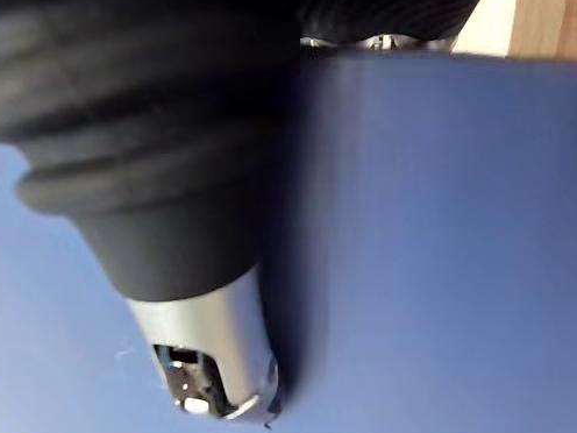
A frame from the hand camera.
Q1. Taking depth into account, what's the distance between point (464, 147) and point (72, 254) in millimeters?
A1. 105

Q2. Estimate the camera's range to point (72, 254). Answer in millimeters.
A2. 94

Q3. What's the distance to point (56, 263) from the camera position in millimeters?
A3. 99

